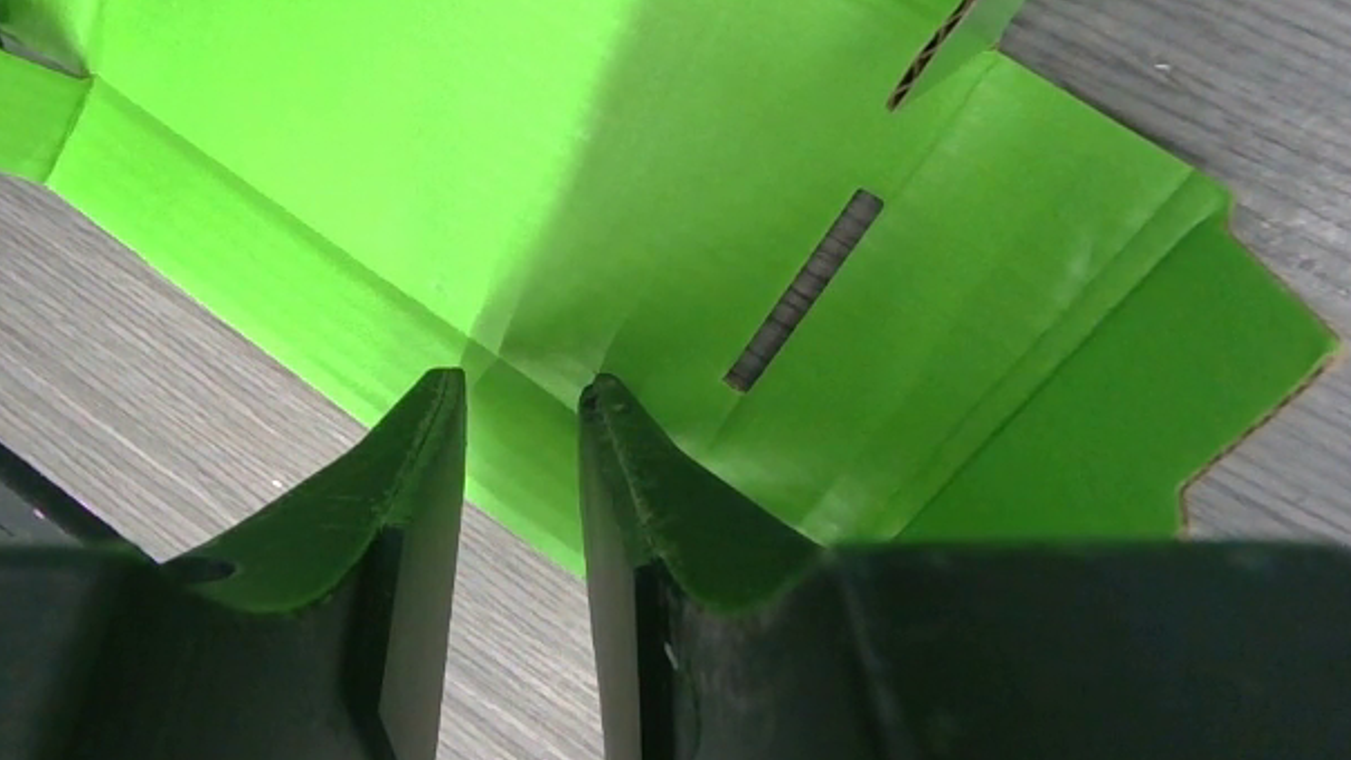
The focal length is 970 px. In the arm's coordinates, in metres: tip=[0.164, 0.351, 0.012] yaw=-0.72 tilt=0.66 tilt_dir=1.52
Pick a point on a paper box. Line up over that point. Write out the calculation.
Paper box: at (524, 7)
Going straight down, the gripper lands at: (530, 382)
Gap right in the picture ≈ 0.001 m
Gap up in the picture ≈ 0.058 m
Picture right, in the arm's axes = (cos(yaw), sin(yaw)) = (cos(-0.72), sin(-0.72)) = (0.752, -0.659)
Picture up, in the arm's axes = (-sin(yaw), cos(yaw)) = (0.659, 0.752)
Move = gap right * picture right + gap up * picture up = 0.001 * (0.752, -0.659) + 0.058 * (0.659, 0.752) = (0.039, 0.043) m
Goal = tip + move = (0.164, 0.351) + (0.039, 0.043) = (0.203, 0.394) m
Distance to move = sqrt(0.039^2 + 0.043^2) = 0.058 m
Lined up before the move (within 0.02 m)? 0.058 >= 0.02, so no
